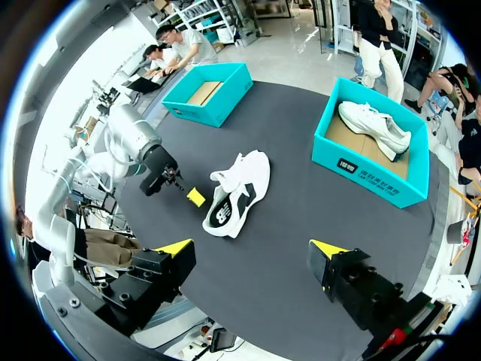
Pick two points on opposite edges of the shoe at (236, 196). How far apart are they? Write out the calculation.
Real size ≈ 23.6 cm
Edge pixels: (230, 236), (243, 157)
Apparent size = √((243 − 230)² + (236 − 157)²) = 80 px
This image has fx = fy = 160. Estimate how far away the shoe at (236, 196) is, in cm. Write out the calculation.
Distance = focal length × real size / apparent size = 160 × 23.6 / 80 = 47.2 cm
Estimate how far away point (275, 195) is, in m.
0.481
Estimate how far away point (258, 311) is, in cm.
38.2
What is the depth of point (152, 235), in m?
0.580
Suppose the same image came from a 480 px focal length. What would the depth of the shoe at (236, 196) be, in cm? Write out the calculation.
Distance = focal length × real size / apparent size = 480 × 23.6 / 80 = 141.6 cm
